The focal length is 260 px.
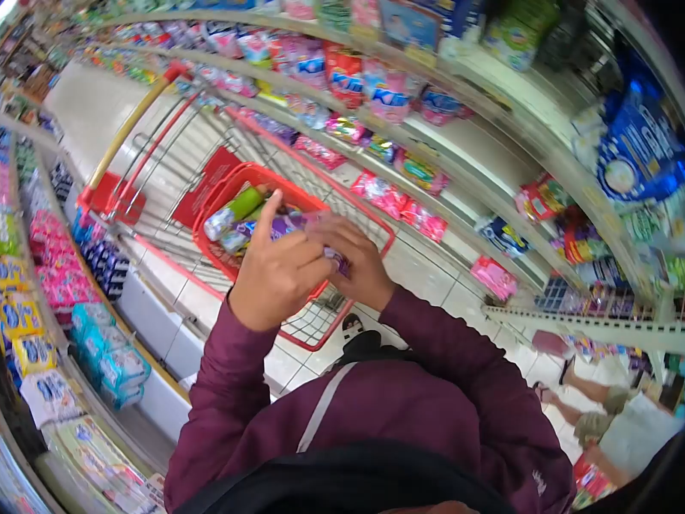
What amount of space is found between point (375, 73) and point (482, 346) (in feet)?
1.804

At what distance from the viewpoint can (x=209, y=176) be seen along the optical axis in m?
0.651

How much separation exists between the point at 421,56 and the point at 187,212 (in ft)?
2.243

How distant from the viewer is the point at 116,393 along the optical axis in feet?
1.977

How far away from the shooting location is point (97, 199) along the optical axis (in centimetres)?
88.2

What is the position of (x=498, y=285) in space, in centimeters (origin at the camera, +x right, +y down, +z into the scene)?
(73.8, 13.3, 107.5)

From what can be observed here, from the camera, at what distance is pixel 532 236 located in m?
0.611

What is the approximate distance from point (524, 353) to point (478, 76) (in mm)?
1665

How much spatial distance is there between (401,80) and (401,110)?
10.2 centimetres

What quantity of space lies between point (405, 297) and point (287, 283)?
19.1 cm

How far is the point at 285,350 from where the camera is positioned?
4.041 ft

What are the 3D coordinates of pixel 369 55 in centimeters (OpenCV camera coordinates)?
(6.5, -40.5, 41.4)

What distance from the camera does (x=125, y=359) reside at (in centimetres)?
66.6

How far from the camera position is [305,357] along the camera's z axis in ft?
4.280

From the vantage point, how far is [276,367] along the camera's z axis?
1250 mm

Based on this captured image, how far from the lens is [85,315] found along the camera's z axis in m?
0.641

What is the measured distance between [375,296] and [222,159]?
60.4 cm

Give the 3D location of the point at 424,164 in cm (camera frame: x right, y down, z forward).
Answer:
(25.8, -28.4, 75.3)
